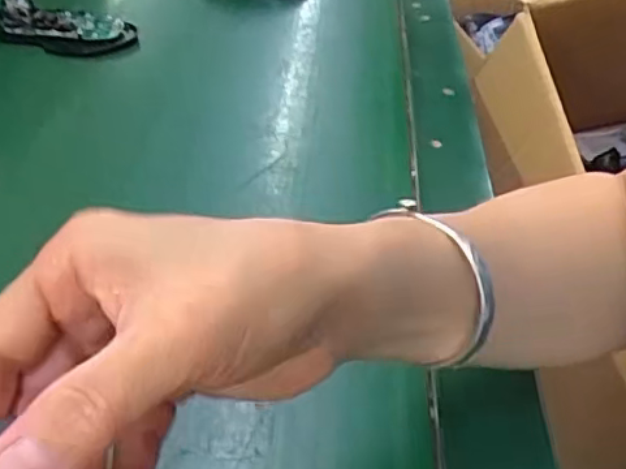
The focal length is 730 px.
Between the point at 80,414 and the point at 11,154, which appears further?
the point at 11,154

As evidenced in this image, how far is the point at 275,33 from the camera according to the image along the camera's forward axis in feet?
2.299

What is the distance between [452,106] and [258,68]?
0.232m

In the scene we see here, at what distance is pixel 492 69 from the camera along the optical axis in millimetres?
598

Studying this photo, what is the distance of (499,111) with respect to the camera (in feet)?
2.090

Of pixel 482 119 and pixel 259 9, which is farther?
pixel 259 9

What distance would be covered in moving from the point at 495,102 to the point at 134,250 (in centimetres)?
48.7

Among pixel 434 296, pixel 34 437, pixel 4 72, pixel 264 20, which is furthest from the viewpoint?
pixel 264 20

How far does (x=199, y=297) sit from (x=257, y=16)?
56.7 centimetres

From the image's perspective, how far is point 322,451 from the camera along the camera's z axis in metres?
0.319

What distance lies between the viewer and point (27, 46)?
23.28 inches

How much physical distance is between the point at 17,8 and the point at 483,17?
79.8 cm

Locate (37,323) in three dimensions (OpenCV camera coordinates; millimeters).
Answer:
(-77, 25, 204)

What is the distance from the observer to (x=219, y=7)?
71.2 cm

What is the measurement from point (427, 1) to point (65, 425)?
69.0cm

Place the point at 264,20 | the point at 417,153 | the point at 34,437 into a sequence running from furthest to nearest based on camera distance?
1. the point at 264,20
2. the point at 417,153
3. the point at 34,437

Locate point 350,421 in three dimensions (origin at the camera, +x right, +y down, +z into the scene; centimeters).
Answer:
(1.7, 8.3, 32.6)

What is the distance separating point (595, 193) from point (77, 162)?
532 millimetres

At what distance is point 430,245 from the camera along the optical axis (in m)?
0.244

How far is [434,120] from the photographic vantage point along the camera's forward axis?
1.793 ft

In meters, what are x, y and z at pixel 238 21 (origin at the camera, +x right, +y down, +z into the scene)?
(-0.072, -0.207, 0.703)

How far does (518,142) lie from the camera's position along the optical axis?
667mm
